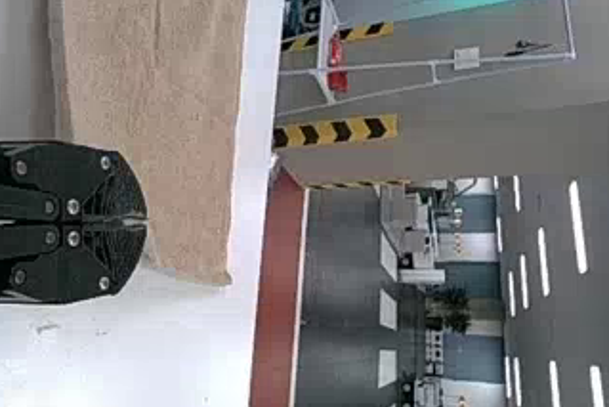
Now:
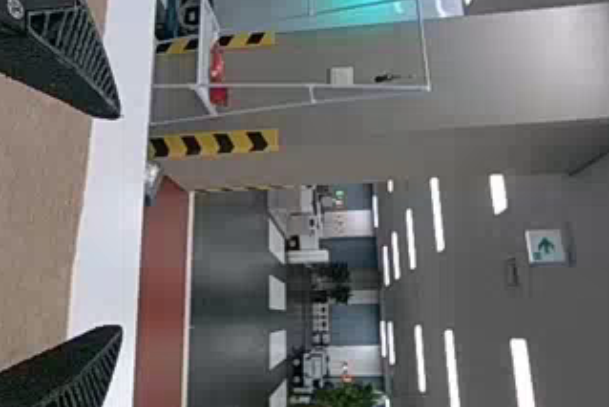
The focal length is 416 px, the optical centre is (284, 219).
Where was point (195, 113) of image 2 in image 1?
[314, 102]
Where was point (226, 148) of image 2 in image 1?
[343, 135]
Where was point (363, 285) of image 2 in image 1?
[484, 315]
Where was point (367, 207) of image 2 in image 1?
[489, 229]
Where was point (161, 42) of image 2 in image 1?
[285, 41]
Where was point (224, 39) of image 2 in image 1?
[342, 32]
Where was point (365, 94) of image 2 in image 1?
[496, 69]
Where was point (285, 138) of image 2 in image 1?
[405, 123]
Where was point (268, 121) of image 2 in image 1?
[387, 106]
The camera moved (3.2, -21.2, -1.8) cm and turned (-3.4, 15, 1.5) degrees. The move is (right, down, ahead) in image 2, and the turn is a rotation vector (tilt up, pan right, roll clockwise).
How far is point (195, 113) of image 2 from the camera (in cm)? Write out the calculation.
In image 1: (314, 102)
Lens distortion: small
Without the rotation = (314, 102) rotated by (3.4, -15, -1.5) degrees = (200, 73)
Parallax in y = 73 - 113 = -40 px
Pixels from centre = 73 - 219 = -146 px
Depth = (focal length * move down - pixels from centre * move ahead) / parallax = (416 * (-21.2) - (-146) * (-1.8)) / (-40) = (-8819.2 - 262.8) / (-40) = -9082 / (-40) = 227.1 cm
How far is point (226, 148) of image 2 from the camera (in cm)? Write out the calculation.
In image 1: (343, 135)
Lens distortion: small
Without the rotation = (343, 135) rotated by (3.4, -15, -1.5) degrees = (231, 109)
Parallax in y = 109 - 148 = -39 px
Pixels from centre = 109 - 219 = -110 px
Depth = (focal length * move down - pixels from centre * move ahead) / parallax = (416 * (-21.2) - (-110) * (-1.8)) / (-39) = (-8819.2 - 198) / (-39) = -9017.2 / (-39) = 231.2 cm
